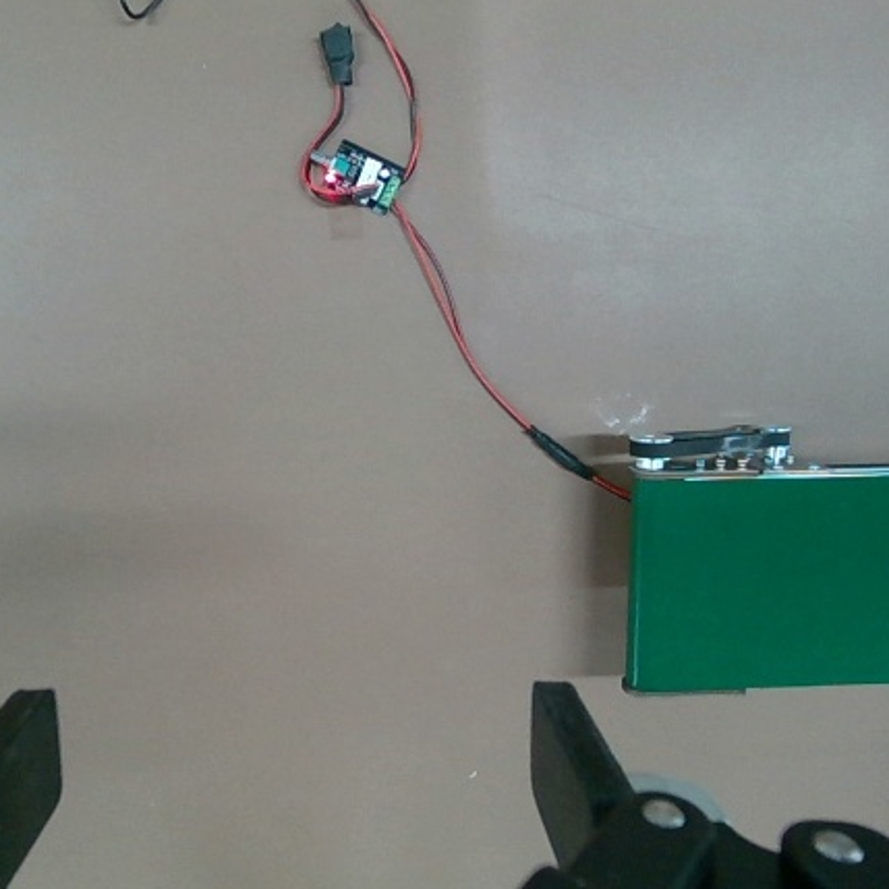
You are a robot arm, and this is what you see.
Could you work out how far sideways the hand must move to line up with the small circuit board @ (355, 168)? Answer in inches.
right by 0.5 inches
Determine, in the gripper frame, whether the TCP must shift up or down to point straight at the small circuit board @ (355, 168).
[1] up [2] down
[1]
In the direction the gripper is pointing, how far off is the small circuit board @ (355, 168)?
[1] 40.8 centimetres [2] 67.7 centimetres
[1]
